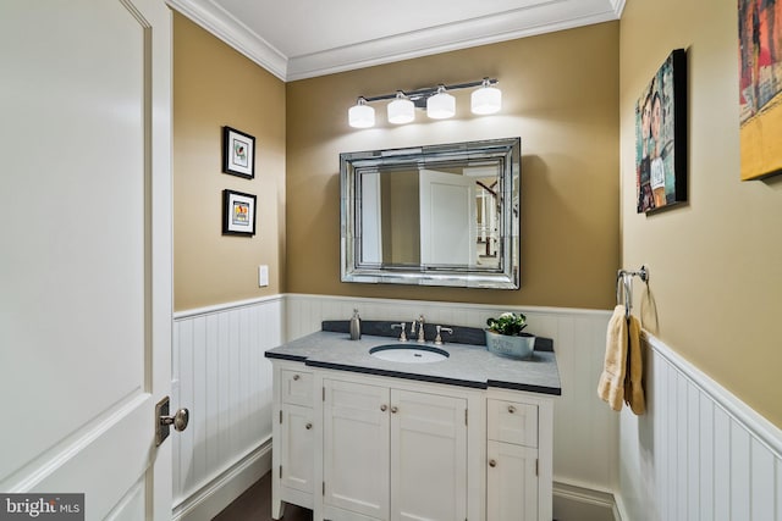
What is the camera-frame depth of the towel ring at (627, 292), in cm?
157.2
